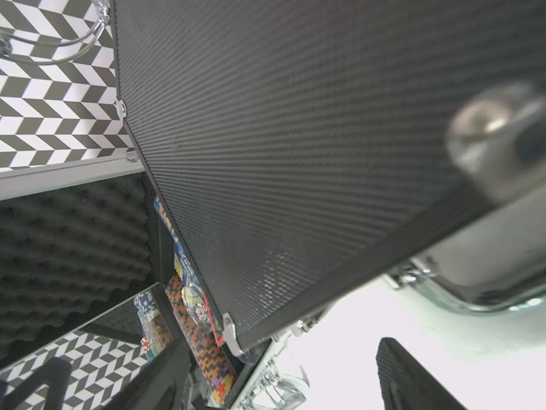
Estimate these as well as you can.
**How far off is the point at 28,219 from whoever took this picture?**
Estimated at 189 mm.

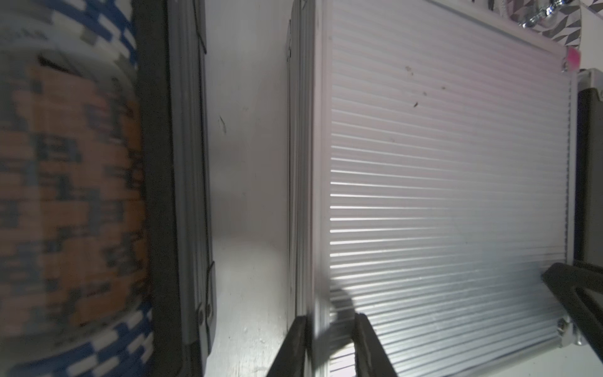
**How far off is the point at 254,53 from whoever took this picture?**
Estimated at 146 mm.

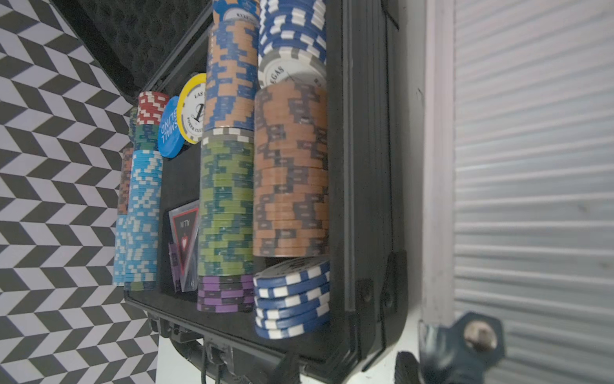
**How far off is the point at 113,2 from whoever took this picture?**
Estimated at 262 mm.

